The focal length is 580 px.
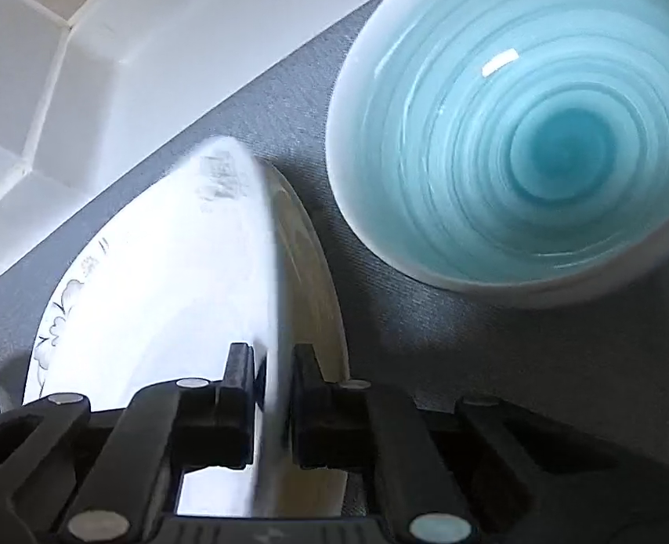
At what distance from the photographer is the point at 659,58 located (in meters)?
0.15

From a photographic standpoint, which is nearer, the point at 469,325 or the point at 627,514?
the point at 627,514

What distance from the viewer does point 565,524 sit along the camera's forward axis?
59 mm

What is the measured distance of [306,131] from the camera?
24.8cm

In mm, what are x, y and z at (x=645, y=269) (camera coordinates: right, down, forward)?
(71, 1, 118)

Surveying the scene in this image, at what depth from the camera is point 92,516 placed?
5.8 centimetres

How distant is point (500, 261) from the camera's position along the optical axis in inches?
6.74

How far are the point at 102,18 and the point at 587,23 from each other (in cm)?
38.0

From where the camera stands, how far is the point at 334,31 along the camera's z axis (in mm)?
260

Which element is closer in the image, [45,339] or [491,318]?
[491,318]

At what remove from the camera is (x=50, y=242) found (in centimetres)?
36.7

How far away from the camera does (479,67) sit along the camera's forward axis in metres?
0.18

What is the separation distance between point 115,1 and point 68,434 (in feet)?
1.35

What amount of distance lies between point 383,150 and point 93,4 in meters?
0.34

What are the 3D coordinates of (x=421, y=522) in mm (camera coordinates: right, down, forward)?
(10, 29, 62)

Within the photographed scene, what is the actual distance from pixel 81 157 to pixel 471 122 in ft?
1.00

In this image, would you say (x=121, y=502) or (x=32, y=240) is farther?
(x=32, y=240)
